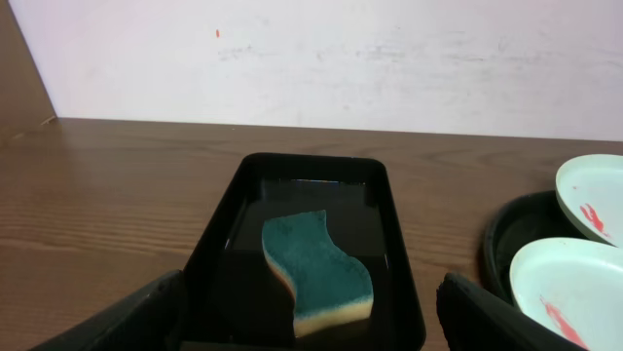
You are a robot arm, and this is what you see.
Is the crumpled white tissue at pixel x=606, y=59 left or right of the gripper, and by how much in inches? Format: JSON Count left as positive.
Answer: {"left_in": null}
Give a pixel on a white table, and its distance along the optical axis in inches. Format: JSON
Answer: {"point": null, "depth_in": null}
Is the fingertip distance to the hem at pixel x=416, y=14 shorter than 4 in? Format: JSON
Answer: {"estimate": null}
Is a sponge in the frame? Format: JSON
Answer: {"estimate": true}
